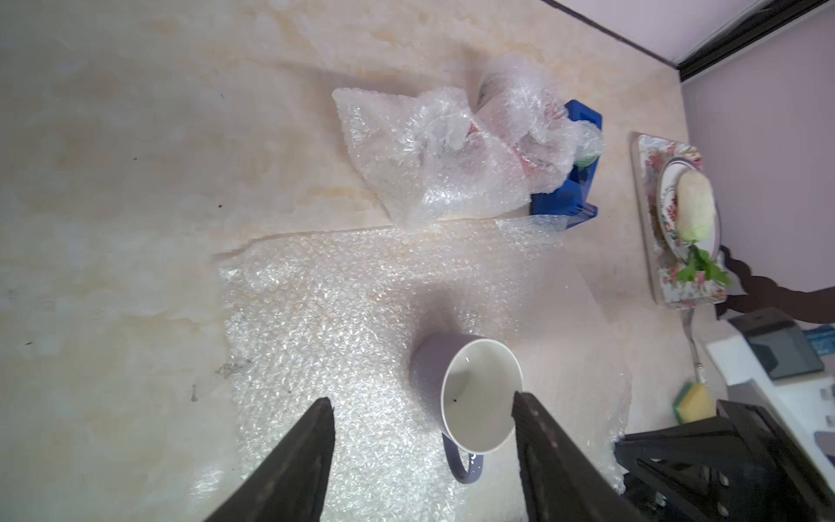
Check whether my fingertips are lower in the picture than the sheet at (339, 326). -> yes
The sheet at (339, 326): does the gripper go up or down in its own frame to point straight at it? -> down
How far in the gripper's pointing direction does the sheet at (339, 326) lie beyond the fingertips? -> approx. 0.168 m
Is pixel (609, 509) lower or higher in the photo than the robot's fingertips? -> lower
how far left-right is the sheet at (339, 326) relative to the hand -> left: 0.079 m
